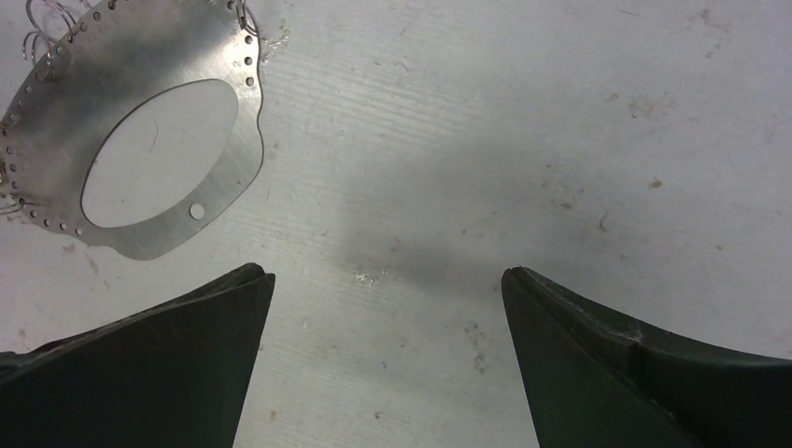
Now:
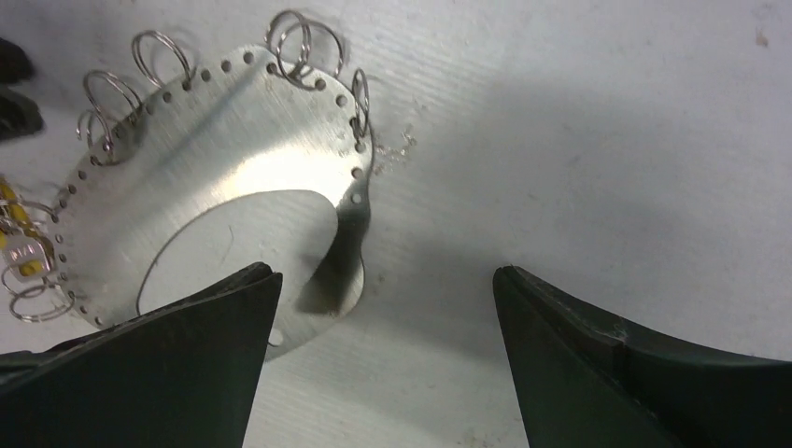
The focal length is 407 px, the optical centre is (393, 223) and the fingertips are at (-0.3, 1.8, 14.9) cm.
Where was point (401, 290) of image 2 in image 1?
[292, 153]
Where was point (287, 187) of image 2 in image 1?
[195, 80]
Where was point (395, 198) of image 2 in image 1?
[280, 77]
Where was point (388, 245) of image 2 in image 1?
[278, 116]
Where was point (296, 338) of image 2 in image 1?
[213, 208]
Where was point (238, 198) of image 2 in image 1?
[157, 94]
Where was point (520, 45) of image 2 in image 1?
out of view
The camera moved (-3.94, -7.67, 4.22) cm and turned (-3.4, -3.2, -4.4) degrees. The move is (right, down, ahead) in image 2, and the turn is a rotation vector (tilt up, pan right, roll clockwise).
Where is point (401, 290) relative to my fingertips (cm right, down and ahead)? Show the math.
In image 1: (292, 153)
Lens distortion: small
With the camera's turn undone = (292, 153) rotated by (3.4, 3.2, 4.4) degrees = (321, 122)
Shift in y = 122 − 290 = -168 px
Pixels from centre = 122 − 223 = -101 px
Depth = (focal length × move down − pixels from centre × move ahead) ÷ shift = (407 × (-7.67) − (-101) × 4.22) ÷ (-168) = (-3121.69 − (-426.22)) ÷ (-168) = -2695.47 ÷ (-168) = 16.0 cm
Right of the camera = (x − centre x) × depth ÷ focal length = (401 − 393) × 16.0 ÷ 407 = 0.3 cm
Down from the camera = (y − centre y) × depth ÷ focal length = (290 − 223) × 16.0 ÷ 407 = 2.6 cm
From the fingertips = (right, down, depth) − fingertips = (0.3, 2.6, 16.0) − (-0.3, 1.8, 14.9) = (0.6, 0.8, 1.1) cm
If I closed now, would that point be between the fingertips? maybe
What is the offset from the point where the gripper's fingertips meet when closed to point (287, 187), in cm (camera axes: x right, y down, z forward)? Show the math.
In image 1: (195, 80)
Lens distortion: small
With the camera's turn undone = (195, 80) rotated by (3.4, 3.2, 4.4) degrees = (230, 42)
Shift in y = 42 − 187 = -145 px
Pixels from centre = 42 − 223 = -181 px
Depth = (focal length × move down − pixels from centre × move ahead) ÷ shift = (407 × (-7.67) − (-181) × 4.22) ÷ (-145) = (-3121.69 − (-763.82)) ÷ (-145) = -2357.87 ÷ (-145) = 16.3 cm
Right of the camera = (x − centre x) × depth ÷ focal length = (287 − 393) × 16.3 ÷ 407 = -4.2 cm
Down from the camera = (y − centre y) × depth ÷ focal length = (187 − 223) × 16.3 ÷ 407 = -1.4 cm
From the fingertips = (right, down, depth) − fingertips = (-4.2, -1.4, 16.3) − (-0.3, 1.8, 14.9) = (-3.9, -3.2, 1.4) cm
If I closed now, would that point be between the fingertips? no
